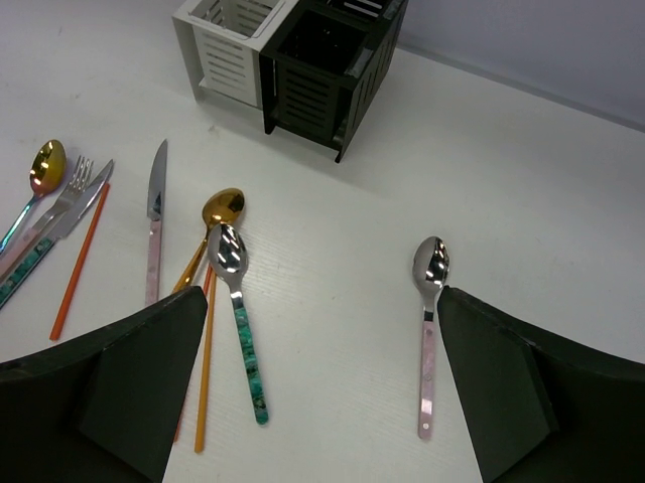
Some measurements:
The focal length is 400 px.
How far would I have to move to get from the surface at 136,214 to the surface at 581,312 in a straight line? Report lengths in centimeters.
About 52.6 centimeters apart.

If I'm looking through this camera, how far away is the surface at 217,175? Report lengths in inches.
It's roughly 19.4 inches from the lens.

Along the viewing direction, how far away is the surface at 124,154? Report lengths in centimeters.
That's 49.6 centimeters.

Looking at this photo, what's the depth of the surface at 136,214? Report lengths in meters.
Depth: 0.464 meters.

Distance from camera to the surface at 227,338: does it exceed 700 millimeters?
Nope

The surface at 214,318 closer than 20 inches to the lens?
Yep

